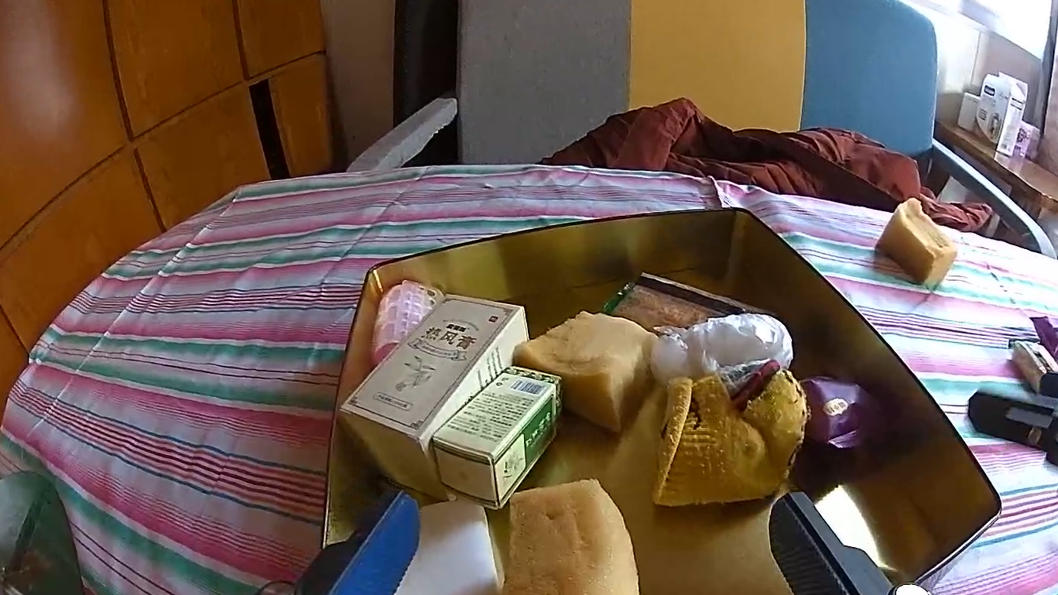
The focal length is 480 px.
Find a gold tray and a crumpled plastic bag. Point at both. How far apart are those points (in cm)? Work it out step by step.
Gold tray: at (937, 438), depth ≈ 18.7 cm
Crumpled plastic bag: at (727, 346), depth ≈ 23.8 cm
Offset in the image plane ≈ 11.0 cm
Depth offset = 23.8 - 18.7 = 5.1 cm
Distance = √(offset in the image plane² + depth offset²) = √(11.0² + 5.1²) = 12.1 cm
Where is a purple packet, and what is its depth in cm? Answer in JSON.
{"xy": [837, 411], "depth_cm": 21.2}
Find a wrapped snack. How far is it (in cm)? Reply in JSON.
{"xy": [673, 306], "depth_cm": 29.9}
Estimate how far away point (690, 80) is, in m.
0.854
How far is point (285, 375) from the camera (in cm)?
28.7
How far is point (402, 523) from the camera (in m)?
0.101
